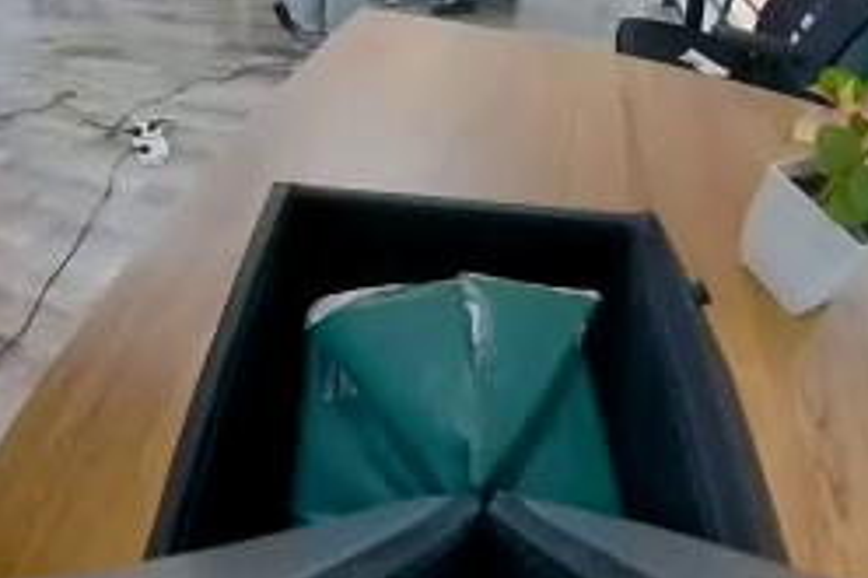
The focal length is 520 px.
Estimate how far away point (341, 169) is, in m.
0.318
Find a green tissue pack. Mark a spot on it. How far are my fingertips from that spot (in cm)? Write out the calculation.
Where the fingertips would meet: at (470, 488), depth ≈ 10.7 cm
Green tissue pack: at (449, 380), depth ≈ 12.9 cm
Ahead = object depth − fingertip depth = 12.9 − 10.7 = 2.2 cm
Right of the fingertips ≈ -0.6 cm
Down from the fingertips ≈ -1.8 cm
Total distance = √(ahead² + right² + down²) = √(2.2² + (-0.6)² + (-1.8)²) = 2.9 cm
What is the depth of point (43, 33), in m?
2.107
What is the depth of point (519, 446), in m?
0.122
